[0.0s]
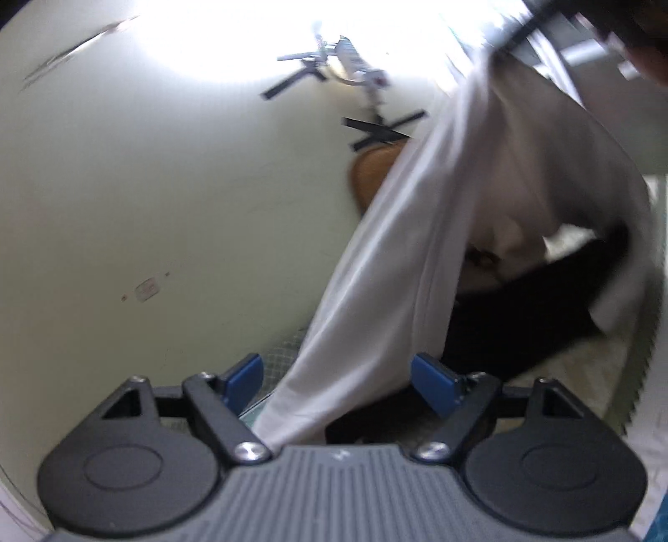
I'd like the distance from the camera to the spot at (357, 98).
Somewhere near 580 millimetres.
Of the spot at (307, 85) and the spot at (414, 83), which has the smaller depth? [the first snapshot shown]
The spot at (307, 85), by the look of it.
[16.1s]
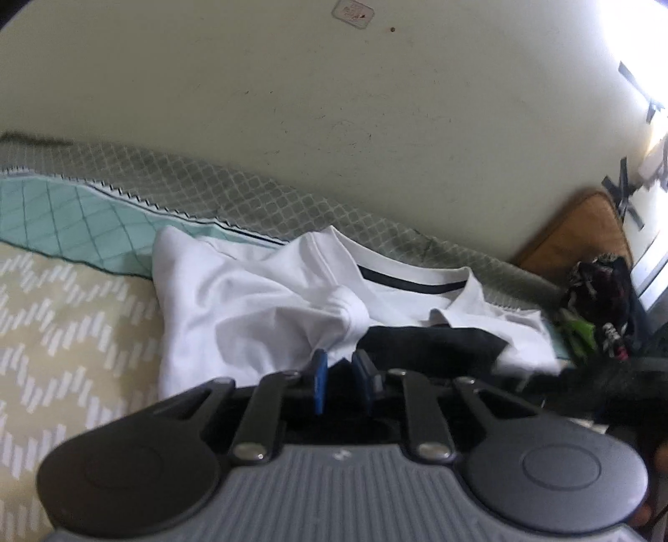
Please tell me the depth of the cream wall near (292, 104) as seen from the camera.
The camera is 264 millimetres from the cream wall near (292, 104).
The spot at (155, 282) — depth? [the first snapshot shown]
The camera is 451 millimetres from the spot at (155, 282).
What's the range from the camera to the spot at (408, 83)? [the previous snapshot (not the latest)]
Depth: 643 millimetres.
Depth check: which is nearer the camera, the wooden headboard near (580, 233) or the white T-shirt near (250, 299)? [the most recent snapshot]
Looks like the white T-shirt.
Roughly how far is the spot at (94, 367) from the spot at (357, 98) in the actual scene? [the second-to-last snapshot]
~733 millimetres
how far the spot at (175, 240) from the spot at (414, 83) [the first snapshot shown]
It's about 655 millimetres.
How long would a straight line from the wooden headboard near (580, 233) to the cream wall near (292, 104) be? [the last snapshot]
Looks like 431 millimetres.
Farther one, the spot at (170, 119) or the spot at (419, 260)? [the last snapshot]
The spot at (419, 260) is further.
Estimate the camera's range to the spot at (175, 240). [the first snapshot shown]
About 463 millimetres from the camera.
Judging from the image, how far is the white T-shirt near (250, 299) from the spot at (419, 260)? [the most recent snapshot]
About 227 millimetres.
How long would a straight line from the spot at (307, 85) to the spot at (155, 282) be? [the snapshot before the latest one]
Just about 469 millimetres.
